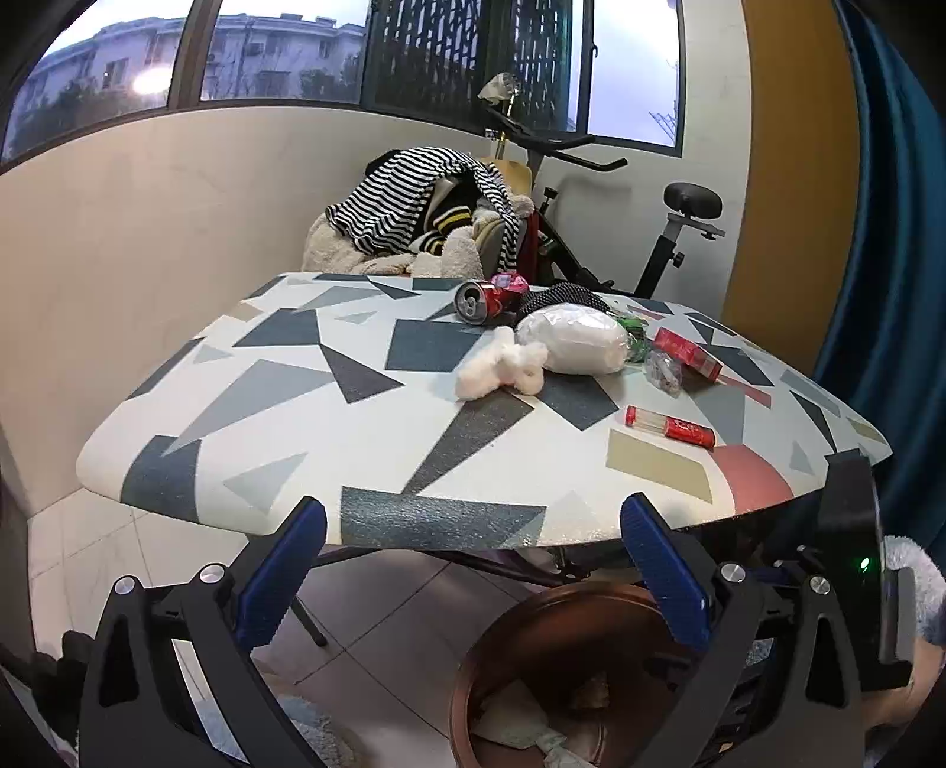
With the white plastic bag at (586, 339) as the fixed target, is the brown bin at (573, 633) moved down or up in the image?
up
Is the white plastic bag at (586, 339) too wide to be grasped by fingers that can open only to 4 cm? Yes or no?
yes
